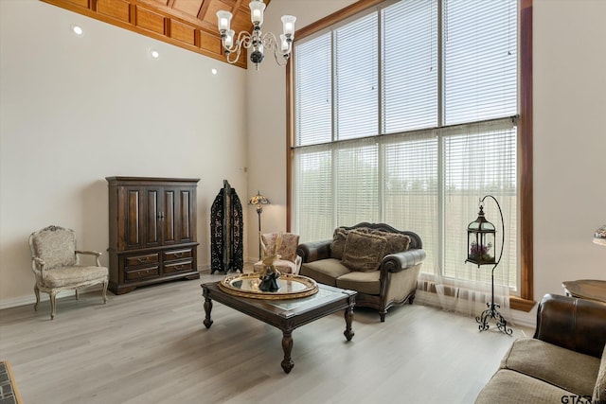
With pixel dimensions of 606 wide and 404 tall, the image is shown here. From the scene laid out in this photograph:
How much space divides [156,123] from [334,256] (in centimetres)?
383

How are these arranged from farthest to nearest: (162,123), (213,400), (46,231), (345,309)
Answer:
(162,123), (46,231), (345,309), (213,400)

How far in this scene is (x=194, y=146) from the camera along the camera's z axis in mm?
6320

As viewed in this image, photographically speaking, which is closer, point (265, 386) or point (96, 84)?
point (265, 386)

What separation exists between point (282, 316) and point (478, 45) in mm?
3973

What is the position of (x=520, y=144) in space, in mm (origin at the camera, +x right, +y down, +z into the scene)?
(2474, -658, 3787)

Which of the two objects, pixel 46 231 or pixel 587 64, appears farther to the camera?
pixel 46 231

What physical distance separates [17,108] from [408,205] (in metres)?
5.49

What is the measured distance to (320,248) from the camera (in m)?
4.92

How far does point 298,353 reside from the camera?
306 centimetres

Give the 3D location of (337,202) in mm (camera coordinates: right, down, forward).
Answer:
(579, 0, 5570)

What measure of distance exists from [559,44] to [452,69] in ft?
3.69

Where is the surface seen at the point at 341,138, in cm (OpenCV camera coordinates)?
(65, -107, 563)

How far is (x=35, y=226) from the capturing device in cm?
462

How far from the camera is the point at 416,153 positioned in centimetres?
461

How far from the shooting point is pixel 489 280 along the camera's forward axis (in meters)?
4.00

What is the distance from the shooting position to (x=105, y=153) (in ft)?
17.2

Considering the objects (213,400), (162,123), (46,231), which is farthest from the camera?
(162,123)

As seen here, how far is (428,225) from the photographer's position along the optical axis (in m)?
4.50

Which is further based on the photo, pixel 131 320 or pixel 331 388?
pixel 131 320

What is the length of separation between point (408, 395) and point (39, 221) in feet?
16.8

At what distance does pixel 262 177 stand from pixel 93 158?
118 inches

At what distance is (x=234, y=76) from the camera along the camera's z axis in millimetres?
6961
